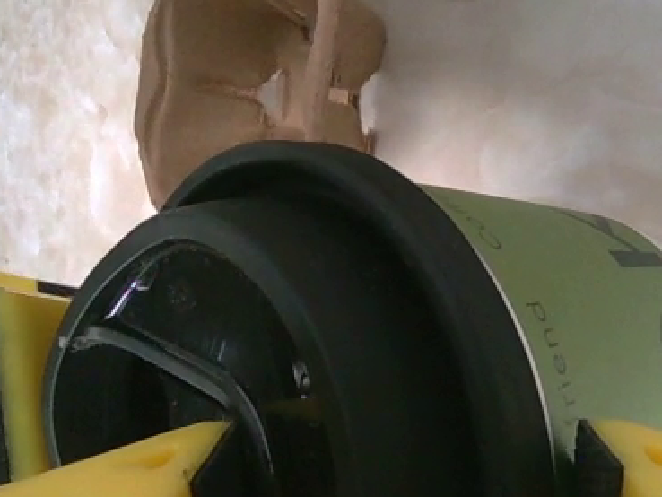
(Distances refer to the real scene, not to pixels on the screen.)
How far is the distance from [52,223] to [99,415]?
0.360 metres

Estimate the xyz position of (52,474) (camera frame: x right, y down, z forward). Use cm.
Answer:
(-3.0, 2.4, 8.1)

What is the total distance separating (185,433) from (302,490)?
1.6cm

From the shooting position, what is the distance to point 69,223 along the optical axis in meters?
0.433

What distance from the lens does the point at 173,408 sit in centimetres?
11.4

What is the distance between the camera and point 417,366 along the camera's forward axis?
0.081m

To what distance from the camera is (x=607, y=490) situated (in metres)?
0.081

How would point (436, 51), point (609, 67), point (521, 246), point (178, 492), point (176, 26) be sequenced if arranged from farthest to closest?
point (176, 26), point (436, 51), point (609, 67), point (521, 246), point (178, 492)

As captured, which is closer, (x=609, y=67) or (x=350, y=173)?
(x=350, y=173)

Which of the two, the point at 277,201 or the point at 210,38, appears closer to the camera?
the point at 277,201

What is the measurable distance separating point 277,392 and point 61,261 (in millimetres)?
381

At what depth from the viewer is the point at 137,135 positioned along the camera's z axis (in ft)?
0.878

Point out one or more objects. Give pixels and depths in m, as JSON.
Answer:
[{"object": "black lid", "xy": [336, 345], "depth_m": 0.078}, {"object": "cup", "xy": [596, 300], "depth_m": 0.108}]

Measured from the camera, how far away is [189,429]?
0.092 meters

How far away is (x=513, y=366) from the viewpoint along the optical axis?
8.1 centimetres

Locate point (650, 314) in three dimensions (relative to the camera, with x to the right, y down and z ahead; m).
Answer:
(0.057, 0.012, 0.121)

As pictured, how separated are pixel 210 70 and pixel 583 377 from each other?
204 mm

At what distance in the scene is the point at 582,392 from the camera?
0.095 m
